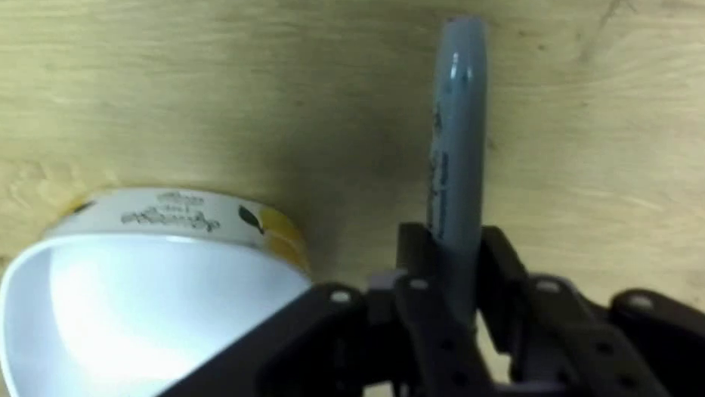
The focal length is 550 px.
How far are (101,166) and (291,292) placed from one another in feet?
0.478

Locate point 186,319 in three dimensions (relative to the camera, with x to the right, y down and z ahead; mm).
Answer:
(-116, 84, 382)

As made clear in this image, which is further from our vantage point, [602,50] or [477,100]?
[602,50]

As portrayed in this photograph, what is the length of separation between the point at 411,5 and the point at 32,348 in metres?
0.302

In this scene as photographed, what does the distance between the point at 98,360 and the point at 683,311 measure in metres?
0.377

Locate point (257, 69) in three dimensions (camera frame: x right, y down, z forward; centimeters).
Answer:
(-5.3, -7.1, 30.7)

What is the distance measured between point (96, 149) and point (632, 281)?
1.268 feet

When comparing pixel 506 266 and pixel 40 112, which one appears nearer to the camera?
pixel 506 266

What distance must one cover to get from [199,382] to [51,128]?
0.873ft

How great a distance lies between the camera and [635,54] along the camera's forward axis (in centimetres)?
33.5

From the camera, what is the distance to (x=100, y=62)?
0.293 meters

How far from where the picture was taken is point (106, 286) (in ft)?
1.180

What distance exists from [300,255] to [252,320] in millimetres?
81

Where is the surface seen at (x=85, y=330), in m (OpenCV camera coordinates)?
(-0.182, 0.090, 0.372)

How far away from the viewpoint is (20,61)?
0.941ft

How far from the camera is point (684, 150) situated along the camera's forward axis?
1.227ft

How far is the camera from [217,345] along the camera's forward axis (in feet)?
1.301

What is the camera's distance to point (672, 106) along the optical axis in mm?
356

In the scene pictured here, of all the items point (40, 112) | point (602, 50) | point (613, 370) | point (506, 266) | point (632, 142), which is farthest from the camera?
point (632, 142)

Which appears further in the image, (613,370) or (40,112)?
(40,112)

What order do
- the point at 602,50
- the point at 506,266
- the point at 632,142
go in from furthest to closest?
the point at 632,142 → the point at 602,50 → the point at 506,266

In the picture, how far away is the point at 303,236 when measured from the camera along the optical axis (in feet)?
1.196

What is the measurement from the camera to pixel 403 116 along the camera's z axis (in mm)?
333
